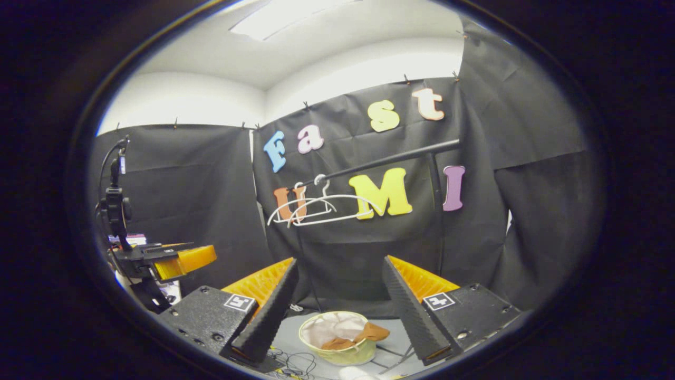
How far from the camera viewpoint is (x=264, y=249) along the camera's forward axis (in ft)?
4.278

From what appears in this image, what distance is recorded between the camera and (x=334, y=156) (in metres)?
1.101

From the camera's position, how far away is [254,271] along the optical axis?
45.82 inches

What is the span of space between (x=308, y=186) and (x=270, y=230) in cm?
56.8

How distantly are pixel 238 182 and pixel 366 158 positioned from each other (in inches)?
40.30

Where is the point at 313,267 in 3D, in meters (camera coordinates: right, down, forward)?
(-0.201, 0.640, 1.185)

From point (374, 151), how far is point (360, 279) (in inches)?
38.50

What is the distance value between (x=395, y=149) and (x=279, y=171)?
874mm

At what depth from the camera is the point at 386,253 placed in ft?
3.219

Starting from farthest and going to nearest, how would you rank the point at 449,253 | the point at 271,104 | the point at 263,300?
the point at 271,104, the point at 449,253, the point at 263,300

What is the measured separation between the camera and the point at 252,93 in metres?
1.877

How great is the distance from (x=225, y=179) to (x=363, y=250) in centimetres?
119.7

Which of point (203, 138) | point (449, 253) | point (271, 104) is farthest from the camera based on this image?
point (271, 104)

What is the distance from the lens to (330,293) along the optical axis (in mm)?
1154

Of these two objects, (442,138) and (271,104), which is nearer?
(442,138)

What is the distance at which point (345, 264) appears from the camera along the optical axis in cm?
108.6

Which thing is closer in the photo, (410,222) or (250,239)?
(410,222)

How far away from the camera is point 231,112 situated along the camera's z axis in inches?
63.70

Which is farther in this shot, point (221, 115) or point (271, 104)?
point (271, 104)

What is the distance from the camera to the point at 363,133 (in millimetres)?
1031

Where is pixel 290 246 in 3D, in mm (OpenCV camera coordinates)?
(-385, 471, 1247)

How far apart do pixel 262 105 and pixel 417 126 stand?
2.221 metres

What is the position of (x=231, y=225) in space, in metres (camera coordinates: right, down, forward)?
(-0.843, 0.275, 1.122)
